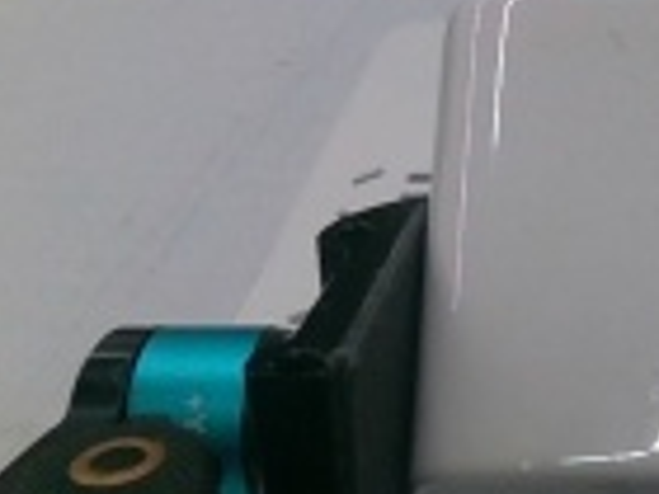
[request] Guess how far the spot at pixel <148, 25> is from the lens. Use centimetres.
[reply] It's 40.9 centimetres away.
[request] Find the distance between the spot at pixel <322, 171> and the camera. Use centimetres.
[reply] Around 25.7 centimetres.
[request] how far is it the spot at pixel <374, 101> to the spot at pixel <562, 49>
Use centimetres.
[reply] Around 18.4 centimetres.
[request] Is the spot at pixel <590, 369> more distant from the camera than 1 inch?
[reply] Yes.
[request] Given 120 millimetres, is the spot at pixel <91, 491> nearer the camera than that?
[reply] Yes.
